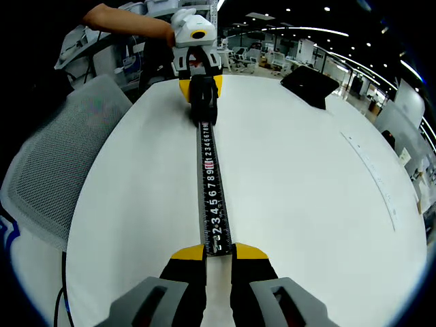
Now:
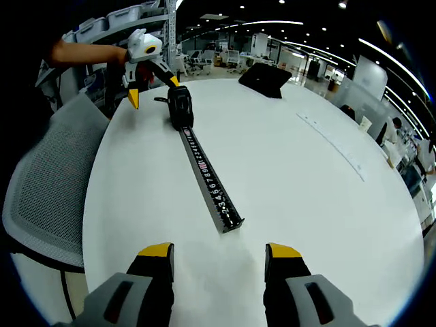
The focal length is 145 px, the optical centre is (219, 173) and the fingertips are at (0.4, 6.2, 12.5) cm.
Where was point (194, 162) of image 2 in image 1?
[200, 159]
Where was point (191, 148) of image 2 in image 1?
[203, 142]
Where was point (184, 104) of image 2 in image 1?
[205, 95]
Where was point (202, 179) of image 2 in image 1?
[202, 183]
